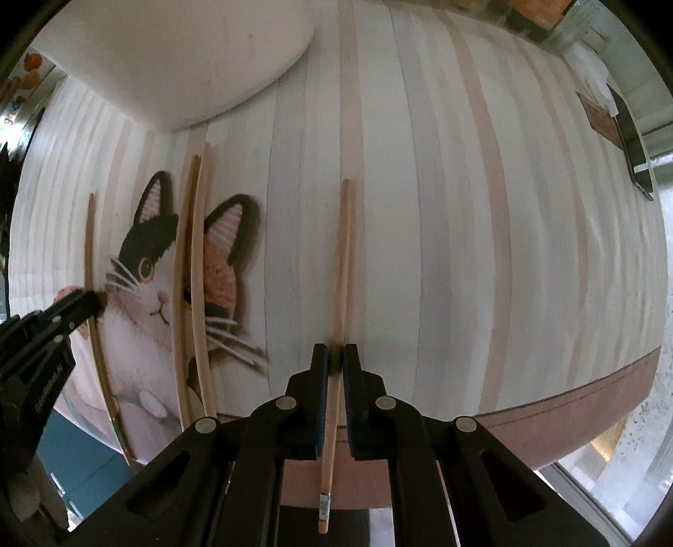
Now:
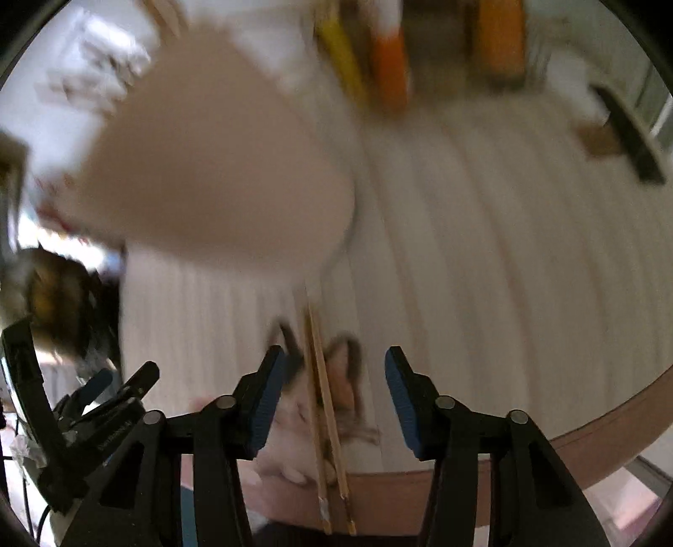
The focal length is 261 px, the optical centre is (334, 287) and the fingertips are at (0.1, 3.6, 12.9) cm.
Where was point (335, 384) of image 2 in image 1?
[211, 266]
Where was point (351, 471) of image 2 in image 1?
[223, 408]
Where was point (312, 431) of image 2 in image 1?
[173, 340]
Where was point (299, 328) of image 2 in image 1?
[182, 181]
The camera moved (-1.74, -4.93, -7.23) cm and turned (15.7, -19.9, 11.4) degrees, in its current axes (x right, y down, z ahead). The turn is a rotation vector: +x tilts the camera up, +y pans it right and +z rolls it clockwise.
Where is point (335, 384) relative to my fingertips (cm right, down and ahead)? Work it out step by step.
Same point in image 1: (211, 266)
Lens distortion: too large to triangulate
Estimated depth ~ 21.3 cm
Right of the camera ~ 0.0 cm
Down from the camera ~ 8.3 cm
From the fingertips = (right, down, depth) - fingertips = (0.0, 8.3, 21.3) - (0.1, 3.6, 12.9) = (-0.1, 4.7, 8.4) cm
Would closing now pinch that exact spot? no
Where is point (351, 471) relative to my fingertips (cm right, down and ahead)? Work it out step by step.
Same point in image 1: (223, 408)
Lens distortion: too large to triangulate
Estimated depth ~ 19.2 cm
Right of the camera ~ 1.6 cm
Down from the camera ~ 16.6 cm
From the fingertips = (right, down, depth) - fingertips = (1.6, 16.6, 19.2) - (0.1, 3.6, 12.9) = (1.5, 13.0, 6.3) cm
Would closing now pinch that exact spot? no
